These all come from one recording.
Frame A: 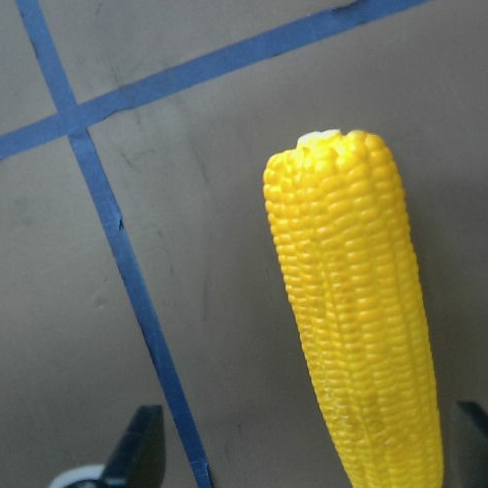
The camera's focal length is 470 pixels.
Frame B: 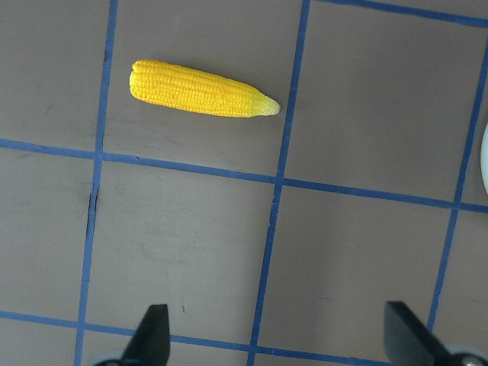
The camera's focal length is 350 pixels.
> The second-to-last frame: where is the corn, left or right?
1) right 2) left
1
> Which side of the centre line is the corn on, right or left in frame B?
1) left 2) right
1
